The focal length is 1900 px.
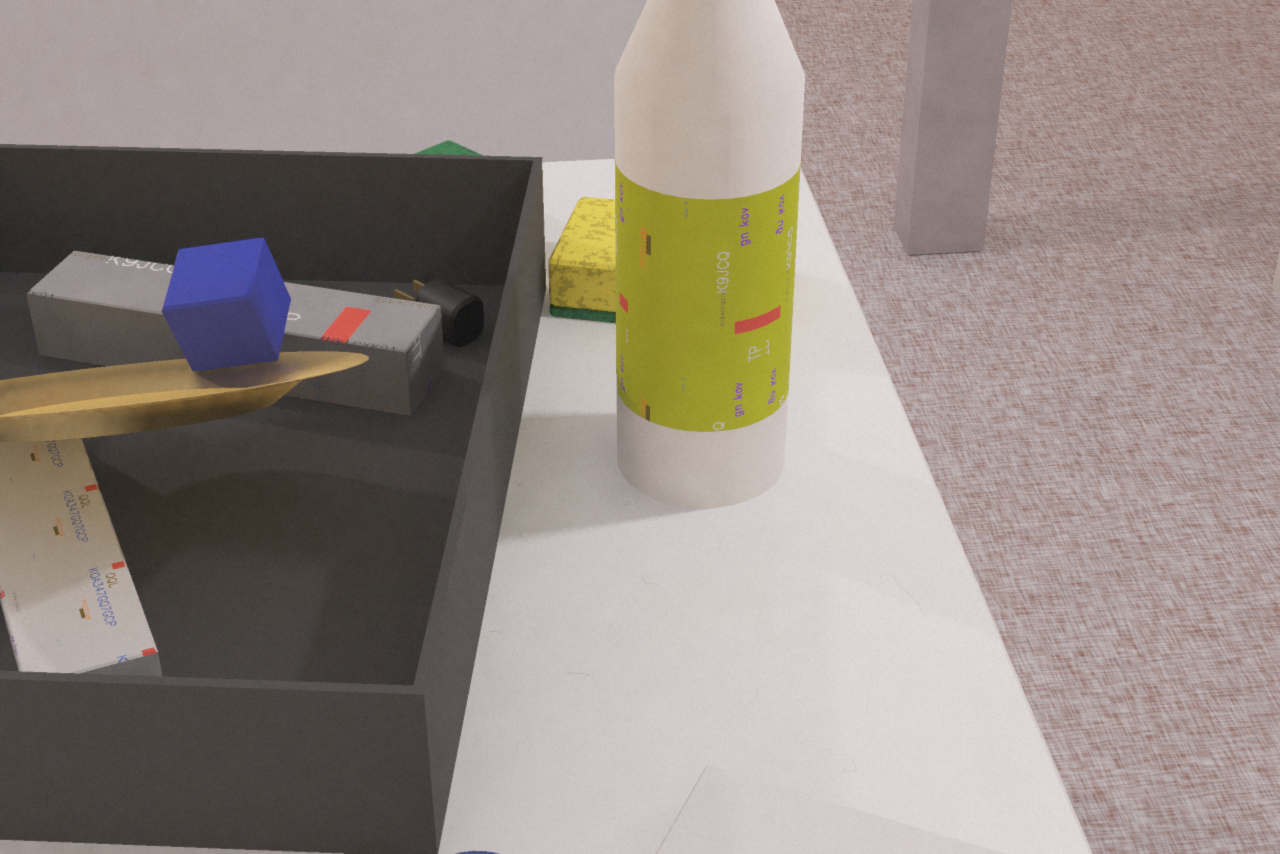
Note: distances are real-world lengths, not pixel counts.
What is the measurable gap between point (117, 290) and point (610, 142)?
54.9cm

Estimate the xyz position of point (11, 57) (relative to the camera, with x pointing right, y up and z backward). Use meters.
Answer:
(-0.430, 0.253, -1.300)

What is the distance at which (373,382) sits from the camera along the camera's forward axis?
2.881ft

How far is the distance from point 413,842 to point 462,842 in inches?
0.74

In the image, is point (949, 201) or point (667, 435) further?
point (949, 201)

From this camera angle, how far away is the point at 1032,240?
2.525 m

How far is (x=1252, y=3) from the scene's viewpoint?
3234mm

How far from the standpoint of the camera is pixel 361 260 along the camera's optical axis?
38.69 inches

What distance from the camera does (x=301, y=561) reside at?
0.793m

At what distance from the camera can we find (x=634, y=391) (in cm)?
81.3

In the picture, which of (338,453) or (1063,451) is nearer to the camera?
(338,453)

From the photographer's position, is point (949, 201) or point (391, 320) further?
point (949, 201)

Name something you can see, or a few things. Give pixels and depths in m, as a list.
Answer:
- charger (454, 309): 0.920 m
- box (66, 568): 0.728 m

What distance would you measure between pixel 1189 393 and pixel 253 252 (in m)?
1.609

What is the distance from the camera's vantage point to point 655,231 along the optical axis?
0.761m

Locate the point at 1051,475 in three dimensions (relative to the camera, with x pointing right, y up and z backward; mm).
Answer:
(449, -53, -2074)

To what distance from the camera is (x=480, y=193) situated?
958 mm

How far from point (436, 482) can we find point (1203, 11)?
8.801ft
